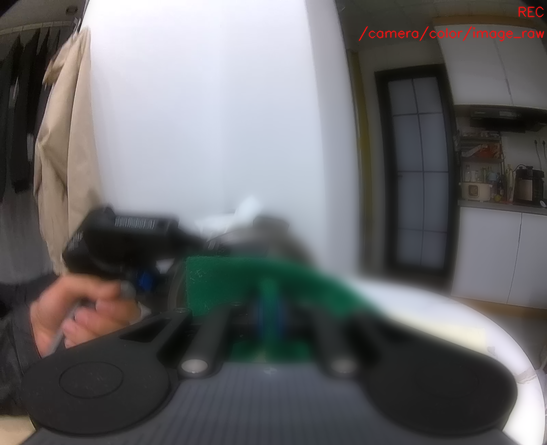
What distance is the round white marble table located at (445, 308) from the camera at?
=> Judging by eye, the round white marble table located at (445, 308) is 34.3 centimetres from the camera.
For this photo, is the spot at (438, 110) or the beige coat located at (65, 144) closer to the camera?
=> When the spot at (438, 110) and the beige coat located at (65, 144) are compared by distance to the camera, the closer is the beige coat located at (65, 144).
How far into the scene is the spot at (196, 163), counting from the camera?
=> From the viewpoint of this photo, the spot at (196, 163) is 88.2 centimetres away.
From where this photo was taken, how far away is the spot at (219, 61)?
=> The camera is separated from the spot at (219, 61) by 85.2 centimetres.
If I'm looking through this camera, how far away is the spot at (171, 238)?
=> The spot at (171, 238) sits 16.3 centimetres from the camera.
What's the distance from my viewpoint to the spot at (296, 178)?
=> Seen from the camera, the spot at (296, 178) lies at a depth of 74.1 centimetres.
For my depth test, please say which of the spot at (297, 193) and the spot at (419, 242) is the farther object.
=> Of the spot at (297, 193) and the spot at (419, 242), the one farther from the camera is the spot at (419, 242).
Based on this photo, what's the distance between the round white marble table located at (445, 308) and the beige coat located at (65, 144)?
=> The segment joining the round white marble table located at (445, 308) and the beige coat located at (65, 144) has a length of 90.3 centimetres.
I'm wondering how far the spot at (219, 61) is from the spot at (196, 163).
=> The actual distance between the spot at (196, 163) and the spot at (219, 61) is close to 44.9 centimetres.
